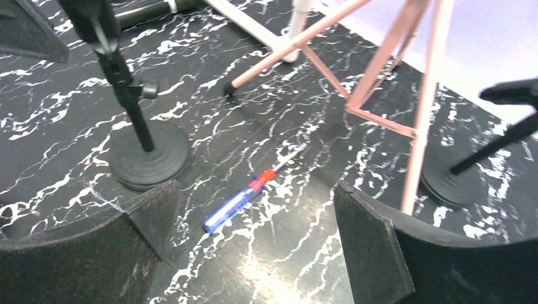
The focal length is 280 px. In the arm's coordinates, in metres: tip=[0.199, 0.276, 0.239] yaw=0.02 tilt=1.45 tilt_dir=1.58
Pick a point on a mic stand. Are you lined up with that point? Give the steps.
Mic stand: at (148, 158)
Where the gripper would land if it went straight down: (241, 268)
Offset right in the picture ≈ -0.138 m
Offset up in the picture ≈ 0.146 m
Picture right, in the arm's axes = (cos(yaw), sin(yaw)) = (cos(0.02), sin(0.02)) = (1.000, 0.020)
Picture up, in the arm's axes = (-sin(yaw), cos(yaw)) = (-0.020, 1.000)
Move = offset right × picture right + offset up × picture up = -0.138 × (1.000, 0.020) + 0.146 × (-0.020, 1.000) = (-0.141, 0.143) m
New position = tip + move = (0.199, 0.276) + (-0.141, 0.143) = (0.058, 0.419) m
Length of the move = √((-0.141)² + 0.143²) = 0.201 m
Lined up (within 0.02 m)? 0.201 ≥ 0.02, so no
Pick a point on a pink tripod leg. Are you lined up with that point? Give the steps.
Pink tripod leg: at (422, 109)
Where the gripper would land if it went straight down: (241, 268)
Offset right in the picture ≈ 0.195 m
Offset up in the picture ≈ 0.144 m
Picture right, in the arm's axes = (cos(yaw), sin(yaw)) = (cos(0.02), sin(0.02)) = (1.000, 0.020)
Picture up, in the arm's axes = (-sin(yaw), cos(yaw)) = (-0.020, 1.000)
Move = offset right × picture right + offset up × picture up = 0.195 × (1.000, 0.020) + 0.144 × (-0.020, 1.000) = (0.192, 0.148) m
New position = tip + move = (0.199, 0.276) + (0.192, 0.148) = (0.391, 0.424) m
Length of the move = √(0.192² + 0.148²) = 0.242 m
Lined up (within 0.02 m)? 0.242 ≥ 0.02, so no
